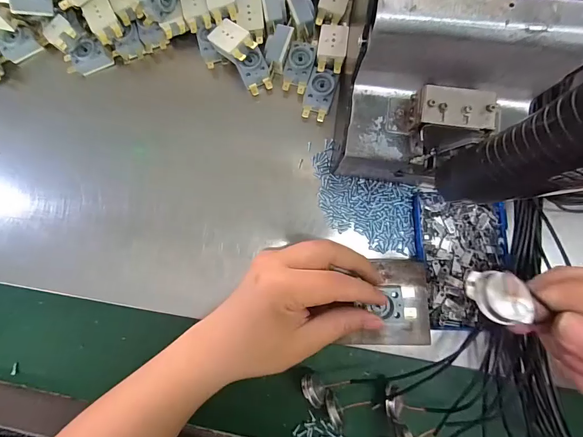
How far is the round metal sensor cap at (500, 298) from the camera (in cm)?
17.5
